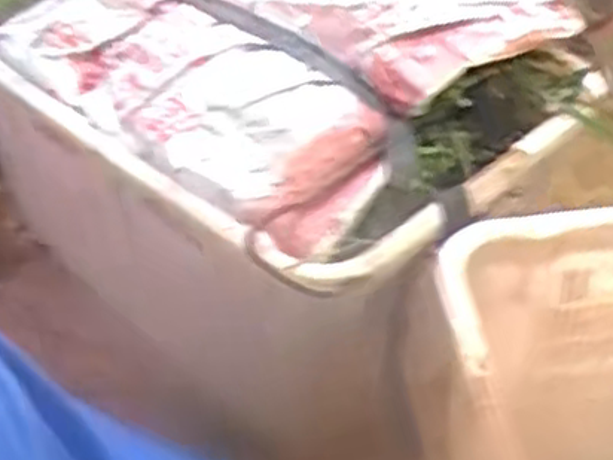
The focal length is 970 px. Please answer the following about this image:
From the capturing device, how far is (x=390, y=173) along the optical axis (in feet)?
3.106

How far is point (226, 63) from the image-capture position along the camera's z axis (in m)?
1.064

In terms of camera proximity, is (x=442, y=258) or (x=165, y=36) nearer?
(x=442, y=258)

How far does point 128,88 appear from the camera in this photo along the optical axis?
1078mm

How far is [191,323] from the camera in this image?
3.653ft

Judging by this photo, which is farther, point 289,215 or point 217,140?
point 217,140

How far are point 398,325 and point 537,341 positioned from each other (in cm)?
15.0

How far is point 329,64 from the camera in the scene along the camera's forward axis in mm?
1060

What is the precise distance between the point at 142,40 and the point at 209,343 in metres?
0.347

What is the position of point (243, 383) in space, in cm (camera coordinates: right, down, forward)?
(-7.3, 17.6, 110.2)

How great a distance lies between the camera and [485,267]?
0.902 m

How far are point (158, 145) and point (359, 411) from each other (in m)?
0.363

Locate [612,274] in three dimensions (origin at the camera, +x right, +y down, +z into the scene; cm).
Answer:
(30.0, 4.4, 94.3)

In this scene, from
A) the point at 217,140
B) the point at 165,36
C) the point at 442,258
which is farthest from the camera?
the point at 165,36

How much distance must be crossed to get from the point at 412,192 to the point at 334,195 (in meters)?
0.077

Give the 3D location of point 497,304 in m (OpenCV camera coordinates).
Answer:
(0.190, 0.074, 0.953)

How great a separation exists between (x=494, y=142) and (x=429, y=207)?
0.229 metres

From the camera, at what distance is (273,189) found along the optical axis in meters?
0.933

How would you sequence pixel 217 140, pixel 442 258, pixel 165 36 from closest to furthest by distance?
pixel 442 258 < pixel 217 140 < pixel 165 36

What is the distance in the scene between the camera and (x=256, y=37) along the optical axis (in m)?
1.094

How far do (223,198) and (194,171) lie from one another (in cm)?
5.4

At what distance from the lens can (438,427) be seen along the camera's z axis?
1079mm

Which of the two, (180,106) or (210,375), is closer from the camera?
(180,106)
